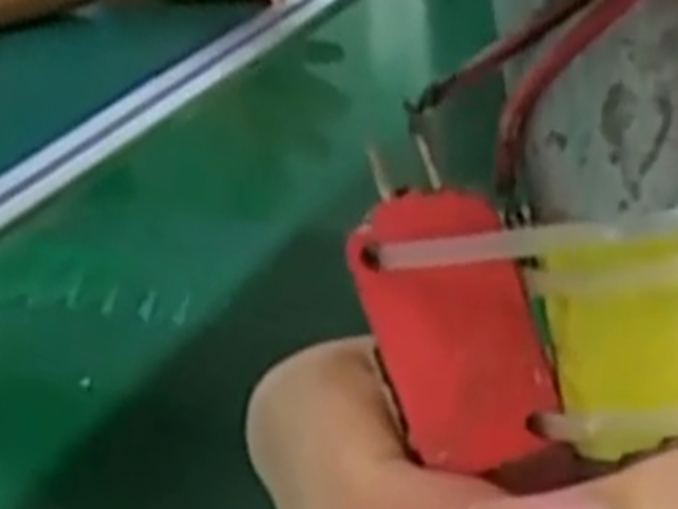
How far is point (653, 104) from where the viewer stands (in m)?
0.11

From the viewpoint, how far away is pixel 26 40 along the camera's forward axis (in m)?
1.07

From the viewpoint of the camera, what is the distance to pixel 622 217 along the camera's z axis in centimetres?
11.6

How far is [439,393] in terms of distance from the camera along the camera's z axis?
5.12 inches

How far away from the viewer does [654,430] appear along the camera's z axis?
0.397ft

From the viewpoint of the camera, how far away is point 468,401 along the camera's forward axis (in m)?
0.13

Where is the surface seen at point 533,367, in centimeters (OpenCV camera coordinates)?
(2.0, 1.2, 12.8)

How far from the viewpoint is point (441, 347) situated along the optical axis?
5.08 inches

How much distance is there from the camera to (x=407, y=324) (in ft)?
0.42

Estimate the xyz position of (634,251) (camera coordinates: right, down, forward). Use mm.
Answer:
(28, 0, 117)

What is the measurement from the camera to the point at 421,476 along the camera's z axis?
5.08 inches
